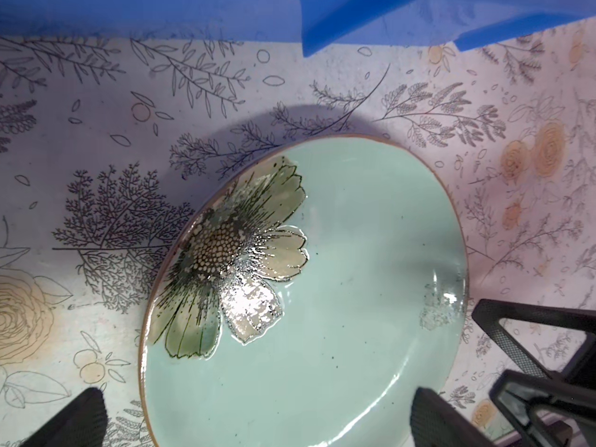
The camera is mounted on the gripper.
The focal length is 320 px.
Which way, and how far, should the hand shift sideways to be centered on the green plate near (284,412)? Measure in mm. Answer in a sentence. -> With respect to the gripper tips, the lateral displacement of the green plate near (284,412) is 15 mm right.
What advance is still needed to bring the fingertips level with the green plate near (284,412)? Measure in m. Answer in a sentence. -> In the pointing direction, the distance still to close between the jaws and the green plate near (284,412) is 0.057 m.
